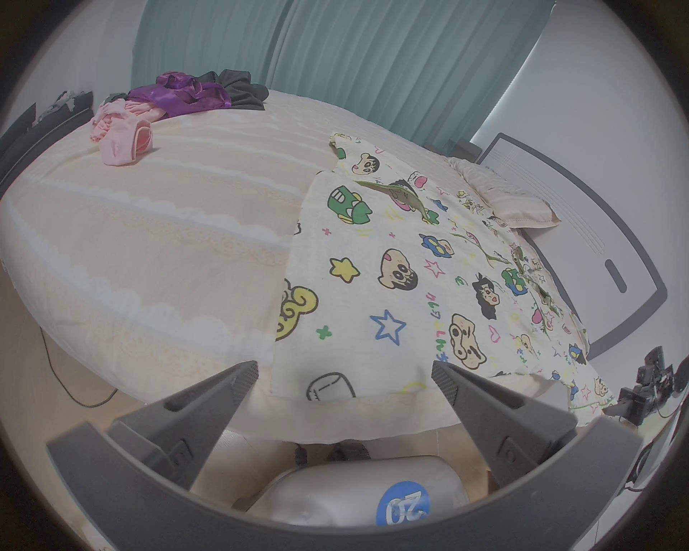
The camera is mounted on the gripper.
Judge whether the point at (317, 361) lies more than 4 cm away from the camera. Yes.
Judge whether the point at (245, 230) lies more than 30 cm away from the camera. No.
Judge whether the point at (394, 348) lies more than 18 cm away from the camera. No.
